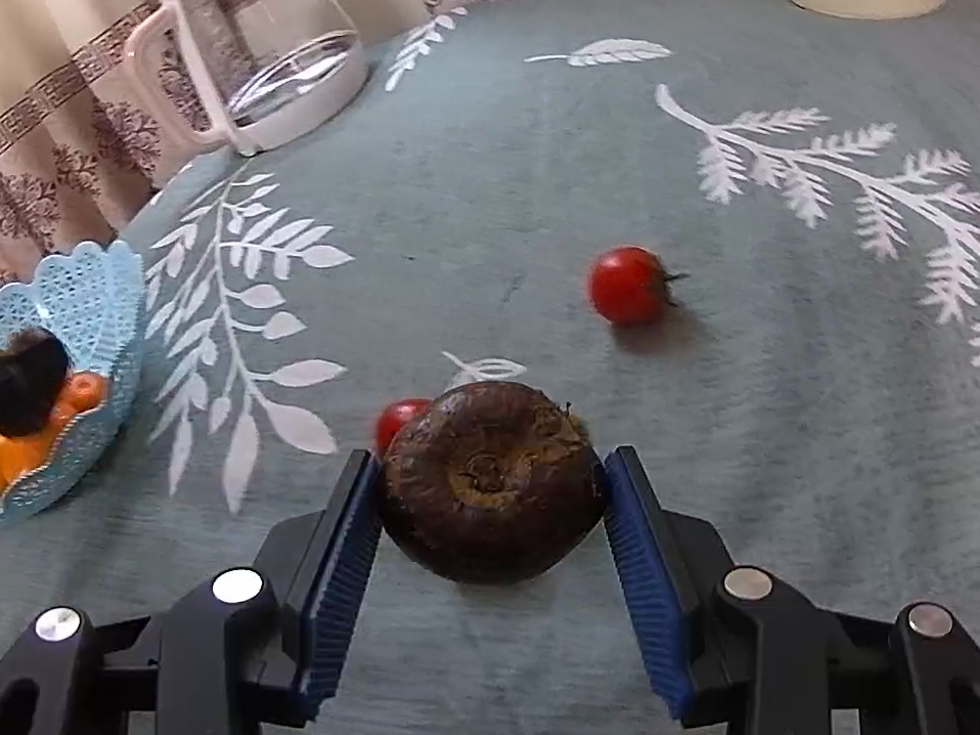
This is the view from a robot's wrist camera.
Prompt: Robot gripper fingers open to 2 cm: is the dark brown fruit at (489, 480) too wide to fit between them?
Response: yep

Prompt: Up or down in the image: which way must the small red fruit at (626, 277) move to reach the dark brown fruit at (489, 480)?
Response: down

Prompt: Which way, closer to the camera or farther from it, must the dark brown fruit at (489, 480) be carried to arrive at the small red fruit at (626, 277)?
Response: farther

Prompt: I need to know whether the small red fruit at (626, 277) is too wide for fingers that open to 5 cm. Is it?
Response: nope

